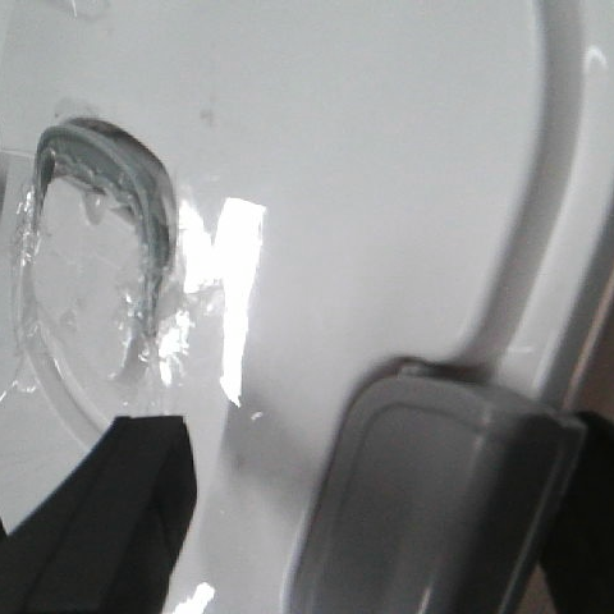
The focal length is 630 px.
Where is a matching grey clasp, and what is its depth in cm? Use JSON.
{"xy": [444, 499], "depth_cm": 8.8}
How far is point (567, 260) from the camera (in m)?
0.086
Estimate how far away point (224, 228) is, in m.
0.140
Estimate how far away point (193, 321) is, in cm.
14.7
